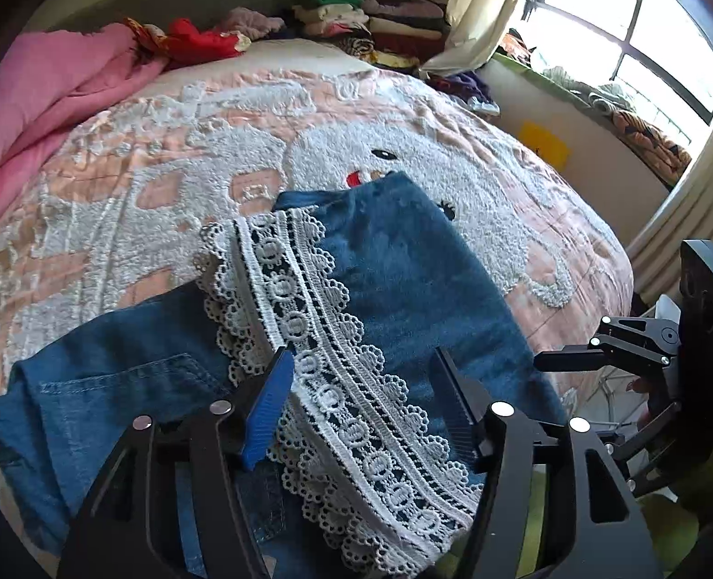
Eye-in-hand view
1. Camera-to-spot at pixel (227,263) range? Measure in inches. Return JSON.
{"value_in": 5.0}
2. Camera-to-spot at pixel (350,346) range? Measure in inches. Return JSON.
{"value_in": 5.4}
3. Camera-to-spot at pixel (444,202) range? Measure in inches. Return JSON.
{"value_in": 9.8}
